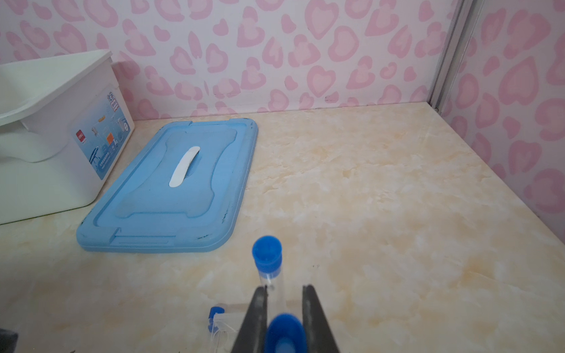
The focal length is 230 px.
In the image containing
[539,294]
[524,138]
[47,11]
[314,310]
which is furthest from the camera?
[47,11]

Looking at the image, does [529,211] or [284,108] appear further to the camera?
[284,108]

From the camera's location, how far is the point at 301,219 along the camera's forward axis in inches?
13.31

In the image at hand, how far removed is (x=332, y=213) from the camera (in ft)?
1.115

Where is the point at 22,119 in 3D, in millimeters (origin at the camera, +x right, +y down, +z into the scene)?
(-326, -67, 280)

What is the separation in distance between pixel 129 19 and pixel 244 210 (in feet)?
1.676

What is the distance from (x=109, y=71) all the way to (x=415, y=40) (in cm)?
68.9

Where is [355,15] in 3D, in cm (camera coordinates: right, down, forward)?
(16.1, -33.1, 48.9)

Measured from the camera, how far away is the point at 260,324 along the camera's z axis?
2.89 inches

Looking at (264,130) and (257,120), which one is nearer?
(264,130)

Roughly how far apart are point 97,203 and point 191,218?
172 mm

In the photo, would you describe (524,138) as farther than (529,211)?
Yes

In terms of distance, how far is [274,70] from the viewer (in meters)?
0.567

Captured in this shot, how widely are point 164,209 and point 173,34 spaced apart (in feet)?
1.344

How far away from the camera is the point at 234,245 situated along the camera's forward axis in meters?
0.317

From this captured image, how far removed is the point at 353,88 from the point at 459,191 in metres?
0.346

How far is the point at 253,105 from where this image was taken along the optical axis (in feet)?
2.052

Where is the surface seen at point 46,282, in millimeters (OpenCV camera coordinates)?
(-312, 132, 300)

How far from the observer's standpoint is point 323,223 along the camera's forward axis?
12.98 inches

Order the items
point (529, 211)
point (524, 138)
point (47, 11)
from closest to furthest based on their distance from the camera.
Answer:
1. point (529, 211)
2. point (524, 138)
3. point (47, 11)

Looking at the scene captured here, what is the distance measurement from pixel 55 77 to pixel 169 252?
50.4cm

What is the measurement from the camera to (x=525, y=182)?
0.383 m

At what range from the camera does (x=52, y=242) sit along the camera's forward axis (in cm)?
34.6
